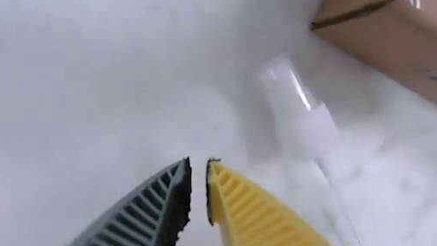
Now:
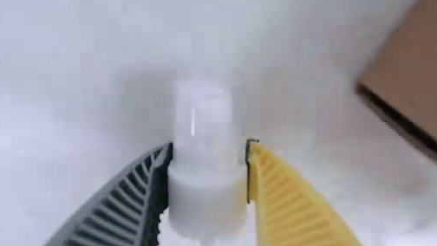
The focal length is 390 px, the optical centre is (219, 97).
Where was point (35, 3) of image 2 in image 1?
out of view
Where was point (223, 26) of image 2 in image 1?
out of view
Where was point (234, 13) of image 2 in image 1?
out of view
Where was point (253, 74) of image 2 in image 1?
[252, 31]
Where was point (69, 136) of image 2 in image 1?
[111, 95]
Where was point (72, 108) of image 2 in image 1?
[112, 69]
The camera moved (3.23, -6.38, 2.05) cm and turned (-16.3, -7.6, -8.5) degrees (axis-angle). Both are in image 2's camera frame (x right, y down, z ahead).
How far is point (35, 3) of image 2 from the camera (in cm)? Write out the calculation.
Same point in image 1: out of view, so can't triangulate
Depth ~ 11.8 cm
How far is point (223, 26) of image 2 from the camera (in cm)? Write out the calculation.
Same point in image 1: out of view, so can't triangulate
Depth ~ 12.8 cm
